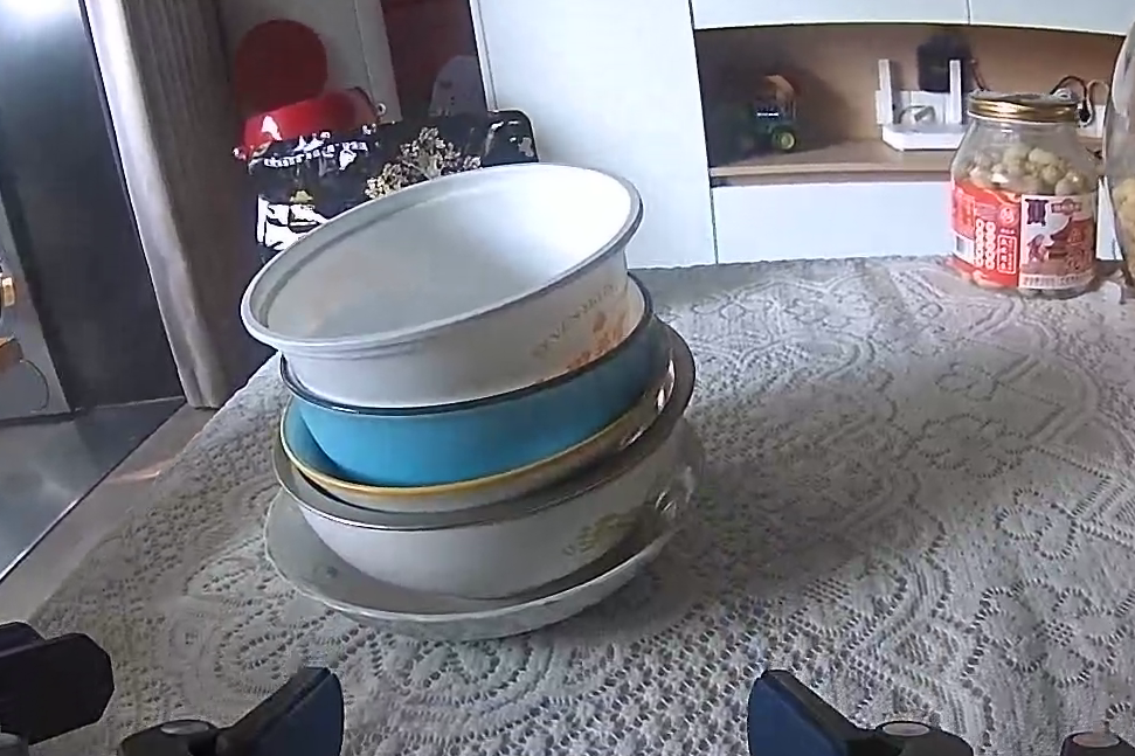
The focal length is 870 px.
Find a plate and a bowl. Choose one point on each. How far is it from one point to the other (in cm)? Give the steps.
Plate: pixel (305, 562), depth ~ 33.4 cm
Bowl: pixel (369, 288), depth ~ 35.3 cm
Difference across the image ~ 11.4 cm
Depth difference = 35.3 - 33.4 = 1.9 cm
Straight-line distance = sqrt(difference across the image**2 + depth difference**2) = sqrt(11.4**2 + 1.9**2) = 11.6 cm
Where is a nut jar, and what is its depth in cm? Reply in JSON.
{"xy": [1026, 177], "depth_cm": 53.2}
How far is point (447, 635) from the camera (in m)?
0.313
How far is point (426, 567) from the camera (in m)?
0.301
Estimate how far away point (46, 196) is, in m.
1.561
